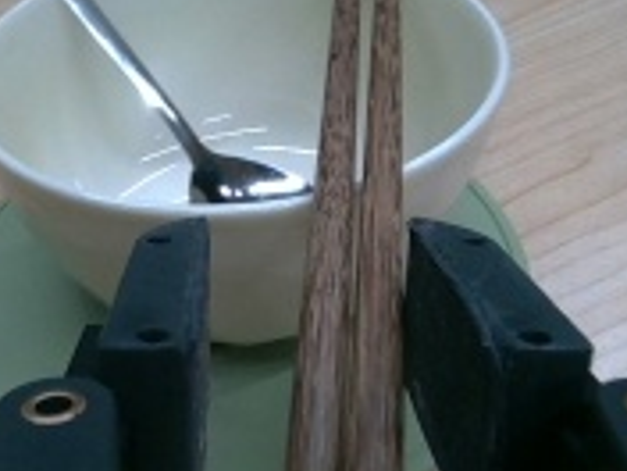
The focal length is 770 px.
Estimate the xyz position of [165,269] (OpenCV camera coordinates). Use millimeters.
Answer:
(-17, 4, 88)

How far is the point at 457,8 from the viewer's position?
190 mm

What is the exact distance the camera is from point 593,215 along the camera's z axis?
23.8 cm

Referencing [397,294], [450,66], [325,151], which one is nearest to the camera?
[397,294]

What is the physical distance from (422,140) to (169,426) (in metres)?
0.14

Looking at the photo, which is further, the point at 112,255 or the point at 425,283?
the point at 112,255

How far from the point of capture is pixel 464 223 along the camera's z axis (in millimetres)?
227

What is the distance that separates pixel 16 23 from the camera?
18.5cm

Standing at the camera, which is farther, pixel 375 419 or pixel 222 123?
pixel 222 123

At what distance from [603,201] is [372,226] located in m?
0.15

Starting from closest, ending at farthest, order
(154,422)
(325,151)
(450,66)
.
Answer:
(154,422), (325,151), (450,66)

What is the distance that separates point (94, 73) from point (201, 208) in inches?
3.83

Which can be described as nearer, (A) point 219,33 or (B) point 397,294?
(B) point 397,294

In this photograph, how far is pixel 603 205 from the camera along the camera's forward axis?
0.24m

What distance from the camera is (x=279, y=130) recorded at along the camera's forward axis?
0.23m

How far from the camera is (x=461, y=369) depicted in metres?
0.08

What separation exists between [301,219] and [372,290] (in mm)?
26

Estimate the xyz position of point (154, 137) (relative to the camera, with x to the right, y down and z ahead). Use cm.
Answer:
(-4.7, -2.9, 22.5)

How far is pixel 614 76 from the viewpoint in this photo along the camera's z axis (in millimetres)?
295

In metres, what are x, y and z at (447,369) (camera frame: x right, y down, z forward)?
(0.014, 0.015, 0.086)

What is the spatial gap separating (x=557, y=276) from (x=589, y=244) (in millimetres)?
17

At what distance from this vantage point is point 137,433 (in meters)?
0.07
